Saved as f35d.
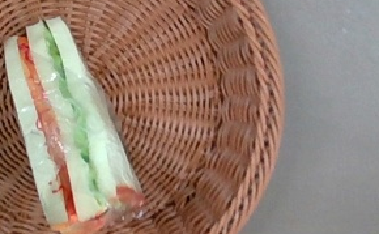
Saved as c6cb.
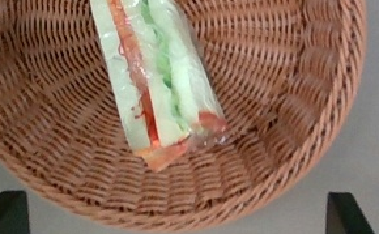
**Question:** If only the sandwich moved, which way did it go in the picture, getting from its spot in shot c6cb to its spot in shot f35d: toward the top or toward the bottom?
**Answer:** toward the bottom

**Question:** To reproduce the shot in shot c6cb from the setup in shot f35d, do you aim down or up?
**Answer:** down

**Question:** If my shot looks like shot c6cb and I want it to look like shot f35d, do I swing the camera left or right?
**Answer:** right

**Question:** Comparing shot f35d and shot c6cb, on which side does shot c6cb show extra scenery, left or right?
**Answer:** left

